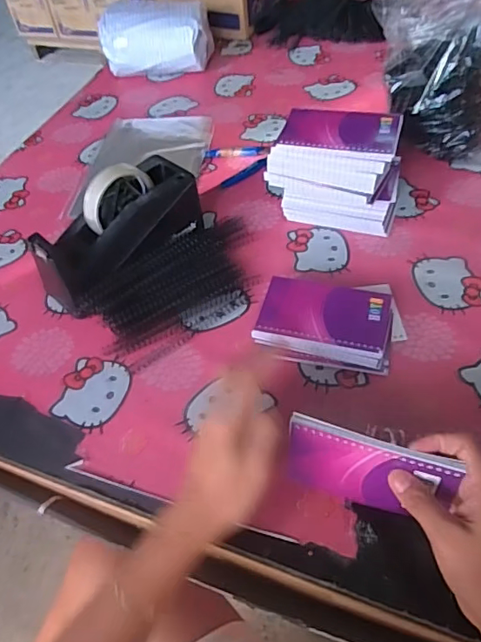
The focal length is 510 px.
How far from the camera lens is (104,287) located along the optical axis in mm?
565

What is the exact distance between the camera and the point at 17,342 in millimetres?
584

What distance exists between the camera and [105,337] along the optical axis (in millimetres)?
568

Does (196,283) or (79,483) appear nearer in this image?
(79,483)

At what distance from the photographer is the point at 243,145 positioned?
0.791 metres

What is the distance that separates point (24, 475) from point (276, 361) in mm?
269

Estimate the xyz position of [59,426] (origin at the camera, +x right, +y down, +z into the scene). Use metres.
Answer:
(-0.179, 0.104, 0.506)

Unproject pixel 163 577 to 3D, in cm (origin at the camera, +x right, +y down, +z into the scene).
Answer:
(-5.4, 18.0, 36.0)

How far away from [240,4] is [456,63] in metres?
0.532

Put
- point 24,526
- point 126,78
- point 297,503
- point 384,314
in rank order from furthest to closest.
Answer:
point 24,526 > point 126,78 > point 384,314 > point 297,503

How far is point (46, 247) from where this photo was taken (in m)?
0.554

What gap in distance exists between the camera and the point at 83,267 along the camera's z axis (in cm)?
55.6

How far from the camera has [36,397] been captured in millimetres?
532

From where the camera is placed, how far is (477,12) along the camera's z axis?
24.17 inches

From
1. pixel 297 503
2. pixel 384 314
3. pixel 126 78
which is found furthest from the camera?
pixel 126 78

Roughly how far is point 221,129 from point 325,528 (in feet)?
2.118

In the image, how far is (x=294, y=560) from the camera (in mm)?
415

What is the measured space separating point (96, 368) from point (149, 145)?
42.9cm

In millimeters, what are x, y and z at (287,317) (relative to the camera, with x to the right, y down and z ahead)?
(49, -4, 537)

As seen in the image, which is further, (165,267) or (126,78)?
(126,78)

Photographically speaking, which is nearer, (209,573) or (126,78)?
(209,573)

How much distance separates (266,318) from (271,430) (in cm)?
17.5

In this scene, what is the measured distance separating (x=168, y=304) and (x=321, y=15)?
78.9 cm
